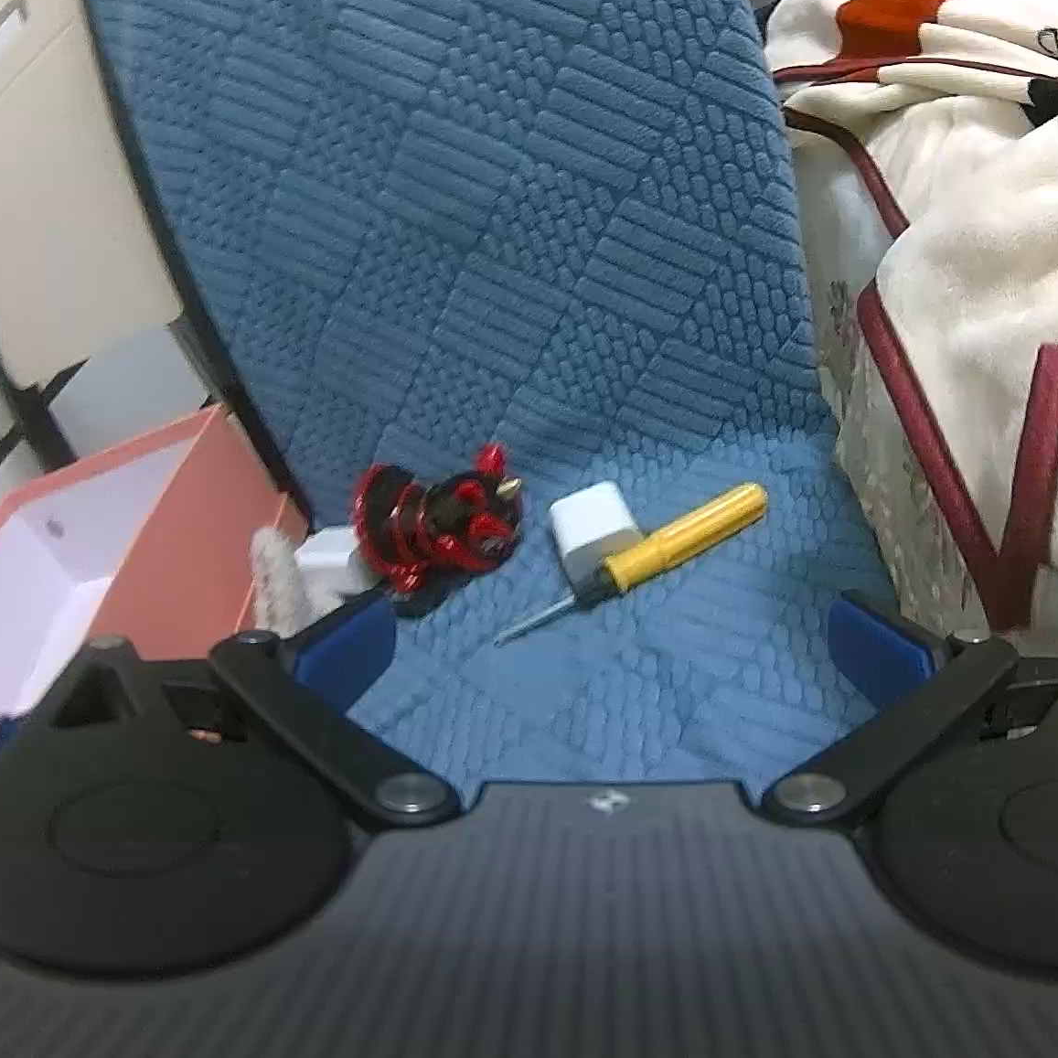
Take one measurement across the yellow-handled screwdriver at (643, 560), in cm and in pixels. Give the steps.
Physical size ≈ 16.1 cm
Opposite edges: (494, 644), (765, 493)
Apparent size = √((765 - 494)² + (644 - 493)²) = 310 px
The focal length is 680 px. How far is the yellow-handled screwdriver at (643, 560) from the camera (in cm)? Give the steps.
Distance from the camera = focal length × physical size / apparent size = 680 × 16.1 / 310 = 35.3 cm
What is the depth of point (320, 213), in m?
0.338
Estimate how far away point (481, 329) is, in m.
0.375
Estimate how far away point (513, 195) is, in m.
0.332
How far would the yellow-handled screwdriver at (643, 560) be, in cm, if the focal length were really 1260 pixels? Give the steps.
Distance from the camera = focal length × physical size / apparent size = 1260 × 16.1 / 310 = 65.4 cm
